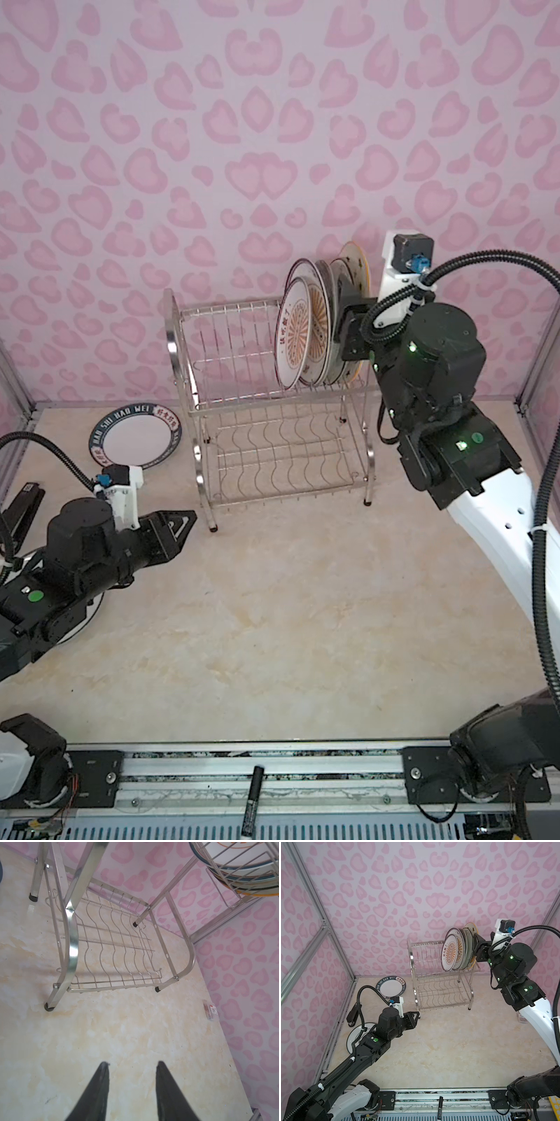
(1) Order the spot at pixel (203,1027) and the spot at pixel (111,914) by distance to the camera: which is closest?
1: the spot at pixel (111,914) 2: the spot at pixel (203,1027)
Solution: 1
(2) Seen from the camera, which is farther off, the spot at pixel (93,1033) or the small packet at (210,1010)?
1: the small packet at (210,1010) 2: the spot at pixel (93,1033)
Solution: 1
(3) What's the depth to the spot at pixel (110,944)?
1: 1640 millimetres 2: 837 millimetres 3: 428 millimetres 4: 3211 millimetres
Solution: 3
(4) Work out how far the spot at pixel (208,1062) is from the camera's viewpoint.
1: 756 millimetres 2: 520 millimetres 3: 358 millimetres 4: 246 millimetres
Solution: 2
